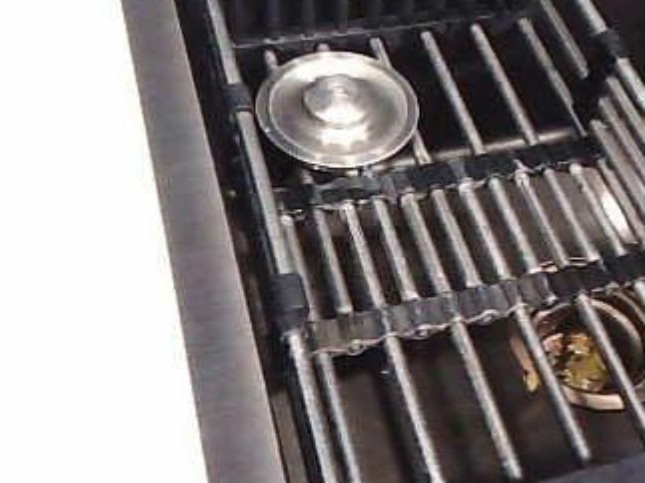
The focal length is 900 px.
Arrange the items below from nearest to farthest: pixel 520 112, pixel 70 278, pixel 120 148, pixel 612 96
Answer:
1. pixel 70 278
2. pixel 120 148
3. pixel 612 96
4. pixel 520 112

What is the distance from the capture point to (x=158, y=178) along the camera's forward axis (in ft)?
1.238

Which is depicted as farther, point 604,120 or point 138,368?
point 604,120

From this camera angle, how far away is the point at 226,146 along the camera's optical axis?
421 mm

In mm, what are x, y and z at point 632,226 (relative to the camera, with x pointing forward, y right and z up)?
(455, 160, 7)

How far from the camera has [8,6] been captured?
44.2 centimetres

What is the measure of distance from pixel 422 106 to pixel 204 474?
11.11 inches

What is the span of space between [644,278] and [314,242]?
0.163 m

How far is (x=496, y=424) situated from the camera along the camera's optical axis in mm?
388

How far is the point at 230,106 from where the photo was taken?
1.354 feet

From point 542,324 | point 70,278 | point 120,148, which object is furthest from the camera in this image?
point 542,324

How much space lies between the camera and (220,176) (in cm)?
41.0

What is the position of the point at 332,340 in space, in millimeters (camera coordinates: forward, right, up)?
(412, 5, -44)

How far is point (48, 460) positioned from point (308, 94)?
239 millimetres

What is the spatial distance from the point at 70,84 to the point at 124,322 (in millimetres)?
127

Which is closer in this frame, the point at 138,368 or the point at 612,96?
the point at 138,368

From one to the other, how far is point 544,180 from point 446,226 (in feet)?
0.234

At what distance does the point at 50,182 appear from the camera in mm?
379

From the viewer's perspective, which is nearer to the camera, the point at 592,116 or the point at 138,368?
the point at 138,368

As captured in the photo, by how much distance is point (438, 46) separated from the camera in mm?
544

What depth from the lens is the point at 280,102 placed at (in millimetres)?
487

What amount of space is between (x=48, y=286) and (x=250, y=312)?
2.93 inches

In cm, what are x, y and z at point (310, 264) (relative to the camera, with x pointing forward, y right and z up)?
(45.1, -0.6, -1.1)
